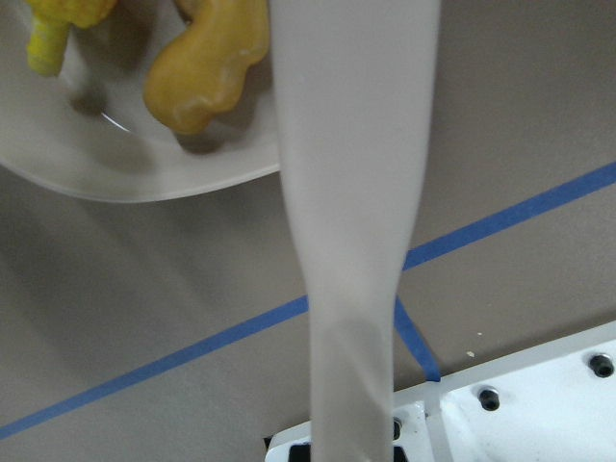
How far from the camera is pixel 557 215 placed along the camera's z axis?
0.221 m

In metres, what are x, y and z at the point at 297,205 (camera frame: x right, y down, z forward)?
(-0.003, -0.007, 0.120)

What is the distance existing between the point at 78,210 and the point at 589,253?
0.285 m

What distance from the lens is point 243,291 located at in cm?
27.1

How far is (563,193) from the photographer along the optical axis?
8.51 inches

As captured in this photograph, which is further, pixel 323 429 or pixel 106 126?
pixel 106 126

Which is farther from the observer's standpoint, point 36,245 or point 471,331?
point 36,245

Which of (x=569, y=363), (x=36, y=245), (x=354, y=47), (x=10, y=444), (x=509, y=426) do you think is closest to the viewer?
(x=354, y=47)

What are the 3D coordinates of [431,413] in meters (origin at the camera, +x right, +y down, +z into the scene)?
(0.069, 0.103, 0.249)

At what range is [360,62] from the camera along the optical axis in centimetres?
11.1

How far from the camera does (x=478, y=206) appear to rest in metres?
0.226

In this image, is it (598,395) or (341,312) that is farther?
(598,395)

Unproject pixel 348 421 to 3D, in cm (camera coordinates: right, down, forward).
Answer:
(1.1, 5.3, 12.4)

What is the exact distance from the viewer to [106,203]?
0.262 m

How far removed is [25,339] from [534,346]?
0.336 metres

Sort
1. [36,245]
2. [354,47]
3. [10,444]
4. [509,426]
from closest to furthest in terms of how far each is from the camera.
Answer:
[354,47] → [509,426] → [36,245] → [10,444]

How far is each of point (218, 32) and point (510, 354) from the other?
0.748ft

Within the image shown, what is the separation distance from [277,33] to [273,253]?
0.155 meters

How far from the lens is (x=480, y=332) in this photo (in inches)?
9.97

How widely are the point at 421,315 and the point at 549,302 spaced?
6.8 cm

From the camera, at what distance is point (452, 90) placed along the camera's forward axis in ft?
0.678

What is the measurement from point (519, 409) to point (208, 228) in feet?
0.674

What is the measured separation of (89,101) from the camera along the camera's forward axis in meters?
0.238
